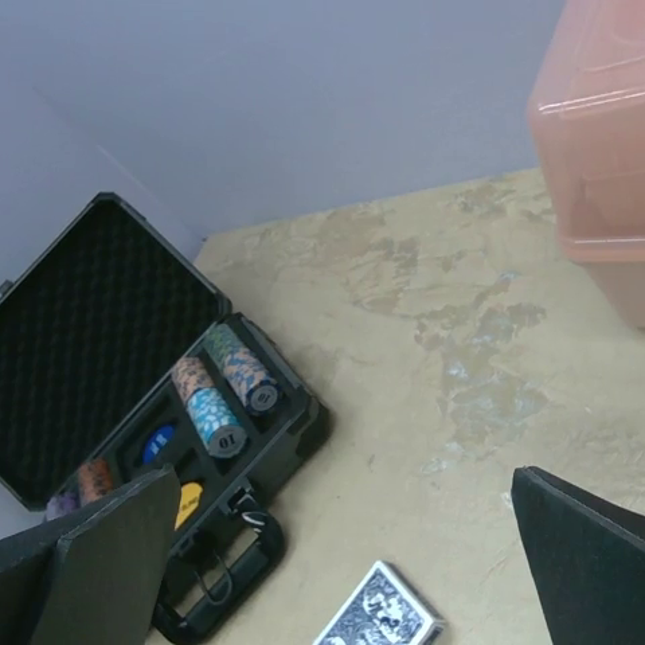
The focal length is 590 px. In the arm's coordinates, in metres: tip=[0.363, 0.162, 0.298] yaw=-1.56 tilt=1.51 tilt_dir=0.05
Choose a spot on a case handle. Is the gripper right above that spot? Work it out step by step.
Case handle: pixel (238, 574)
Spot straight below the gripper: below the image
Gap right in the image ≈ -0.286 m
Gap up in the image ≈ 0.119 m
Image right, in the arm's axes = (cos(yaw), sin(yaw)) = (cos(-1.56), sin(-1.56)) = (0.011, -1.000)
Image up, in the arm's axes = (-sin(yaw), cos(yaw)) = (1.000, 0.011)
Move = gap right × image right + gap up × image up = -0.286 × (0.011, -1.000) + 0.119 × (1.000, 0.011) = (0.116, 0.287) m
Goal = tip + move = (0.363, 0.162) + (0.116, 0.287) = (0.479, 0.449) m
Length of the move = √(0.116² + 0.287²) = 0.310 m
Lined up (within 0.02 m)? 0.310 ≥ 0.02, so no
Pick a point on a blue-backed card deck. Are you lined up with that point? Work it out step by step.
Blue-backed card deck: pixel (384, 617)
Spot straight below the gripper: below the image
Gap right in the image ≈ -0.145 m
Gap up in the image ≈ 0.059 m
Image right, in the arm's axes = (cos(yaw), sin(yaw)) = (cos(-1.56), sin(-1.56)) = (0.011, -1.000)
Image up, in the arm's axes = (-sin(yaw), cos(yaw)) = (1.000, 0.011)
Move = gap right × image right + gap up × image up = -0.145 × (0.011, -1.000) + 0.059 × (1.000, 0.011) = (0.057, 0.146) m
Goal = tip + move = (0.363, 0.162) + (0.057, 0.146) = (0.420, 0.308) m
Length of the move = √(0.057² + 0.146²) = 0.157 m
Lined up (within 0.02 m)? 0.157 ≥ 0.02, so no
